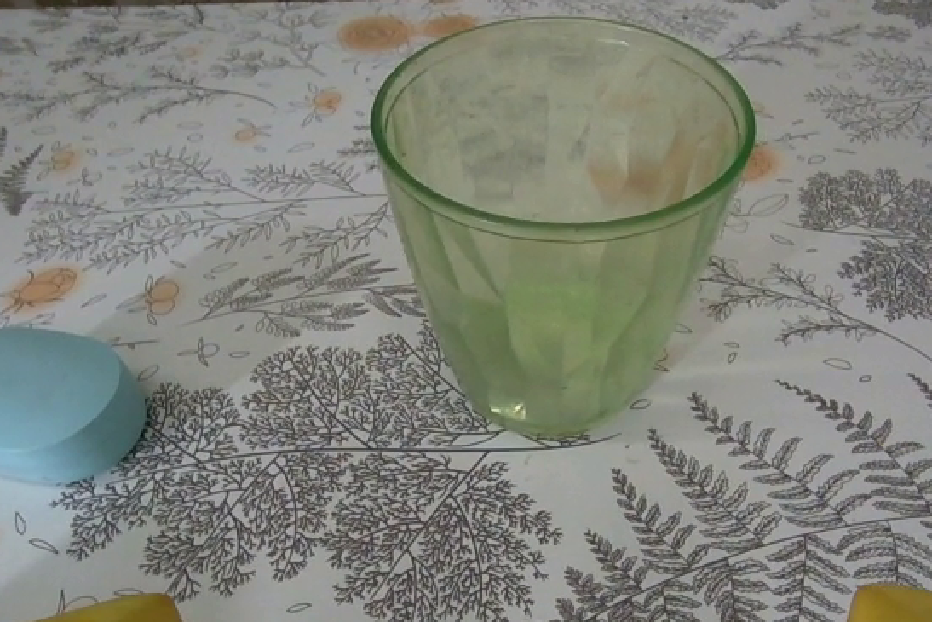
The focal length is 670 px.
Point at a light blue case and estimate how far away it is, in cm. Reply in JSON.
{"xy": [43, 403], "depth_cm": 17.9}
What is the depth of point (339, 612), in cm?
16.9
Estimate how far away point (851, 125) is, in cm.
29.8
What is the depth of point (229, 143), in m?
0.294
